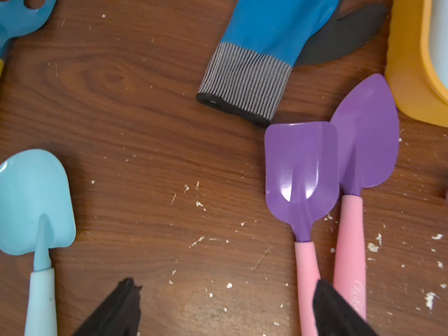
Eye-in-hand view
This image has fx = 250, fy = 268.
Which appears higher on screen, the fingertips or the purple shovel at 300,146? The purple shovel at 300,146 is higher in the picture.
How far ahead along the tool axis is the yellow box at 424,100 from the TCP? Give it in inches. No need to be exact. Approximately 6 in.
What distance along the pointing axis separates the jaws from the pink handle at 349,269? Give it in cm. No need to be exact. About 8 cm, forward only.
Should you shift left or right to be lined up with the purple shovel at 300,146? Right.
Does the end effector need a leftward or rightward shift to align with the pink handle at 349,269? Hmm, right.
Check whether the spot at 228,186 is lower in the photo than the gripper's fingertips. No.
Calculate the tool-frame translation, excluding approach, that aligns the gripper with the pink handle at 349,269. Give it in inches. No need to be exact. It's 4 in right and 4 in down.
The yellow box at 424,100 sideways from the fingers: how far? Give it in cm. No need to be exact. About 17 cm right, I think.
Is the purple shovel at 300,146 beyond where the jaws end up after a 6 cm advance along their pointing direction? Yes
